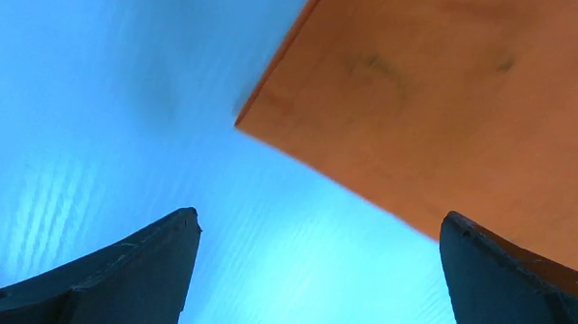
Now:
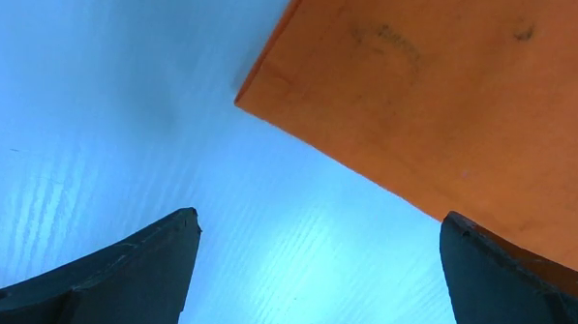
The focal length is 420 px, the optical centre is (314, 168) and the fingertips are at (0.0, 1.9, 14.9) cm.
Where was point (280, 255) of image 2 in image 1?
[277, 268]
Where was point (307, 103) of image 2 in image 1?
[302, 125]
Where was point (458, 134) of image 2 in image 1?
[445, 156]
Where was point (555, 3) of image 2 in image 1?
[532, 37]
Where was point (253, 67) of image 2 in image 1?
[252, 92]
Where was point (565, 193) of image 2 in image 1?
[548, 213]
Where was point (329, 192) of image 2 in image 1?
[324, 209]
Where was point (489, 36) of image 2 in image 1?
[472, 66]
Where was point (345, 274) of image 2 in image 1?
[339, 286]
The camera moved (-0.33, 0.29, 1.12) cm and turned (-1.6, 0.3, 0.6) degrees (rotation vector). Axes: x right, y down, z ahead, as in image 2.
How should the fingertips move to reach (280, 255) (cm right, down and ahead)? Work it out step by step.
Match in image 1: (277, 268)
Lens distortion: small
Without the rotation = (277, 268) rotated by (1.6, -0.3, -0.6) degrees = (276, 256)
Disparity in x = 276 - 280 = -4 px, too small to triangulate
Depth by eye ~ 21.7 cm
Right of the camera = (x - centre x) * depth / focal length = (280 - 314) * 21.7 / 420 = -1.8 cm
Down from the camera = (y - centre y) * depth / focal length = (255 - 168) * 21.7 / 420 = 4.5 cm
Offset = (right, down, depth) - fingertips = (-1.8, 4.5, 21.7) - (0.0, 1.9, 14.9) = (-1.8, 2.6, 6.8) cm
Would closing now pinch that exact spot? no
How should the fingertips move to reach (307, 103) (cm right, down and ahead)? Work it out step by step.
Match in image 1: (302, 125)
Lens distortion: small, but the point shifts too little to triangulate reliably
Depth by eye ~ 16.7 cm
Right of the camera = (x - centre x) * depth / focal length = (307 - 314) * 16.7 / 420 = -0.3 cm
Down from the camera = (y - centre y) * depth / focal length = (103 - 168) * 16.7 / 420 = -2.6 cm
Offset = (right, down, depth) - fingertips = (-0.3, -2.6, 16.7) - (0.0, 1.9, 14.9) = (-0.3, -4.5, 1.8) cm
Would closing now pinch that exact spot? no
